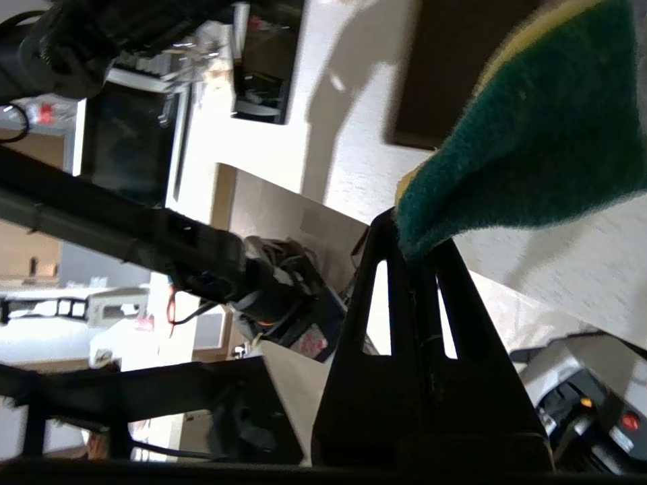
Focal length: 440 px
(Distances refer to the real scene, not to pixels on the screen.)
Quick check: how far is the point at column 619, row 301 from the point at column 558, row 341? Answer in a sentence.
The distance of the point at column 619, row 301 from the point at column 558, row 341 is about 73.4 centimeters.
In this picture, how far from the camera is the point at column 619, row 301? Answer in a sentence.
In this image, the depth of the point at column 619, row 301 is roughly 27.2 centimeters.
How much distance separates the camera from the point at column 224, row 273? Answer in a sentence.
The point at column 224, row 273 sits 58.1 centimeters from the camera.
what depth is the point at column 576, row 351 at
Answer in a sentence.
The point at column 576, row 351 lies at roughly 86.7 centimeters from the camera.
